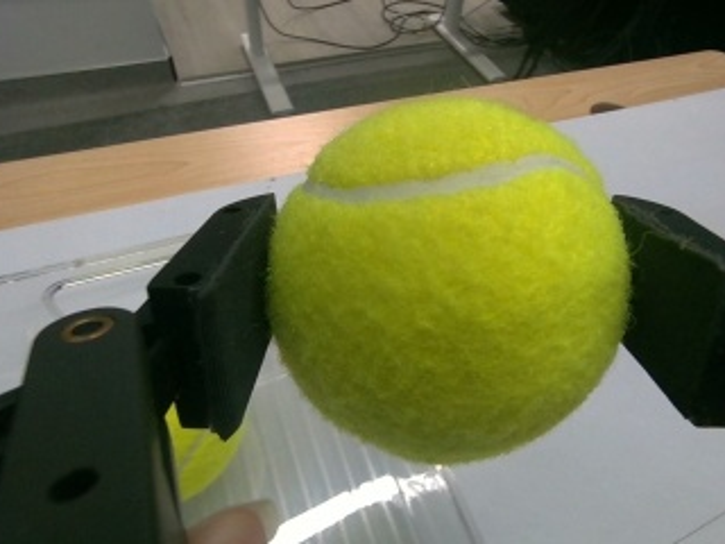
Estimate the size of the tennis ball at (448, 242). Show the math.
Actual size ≈ 6.7 cm
Opposite edges: (448, 98), (448, 463)
Apparent size = 463 - 98 = 365 px
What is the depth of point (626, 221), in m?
0.101
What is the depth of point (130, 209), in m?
0.315
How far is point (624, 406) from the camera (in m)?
0.261
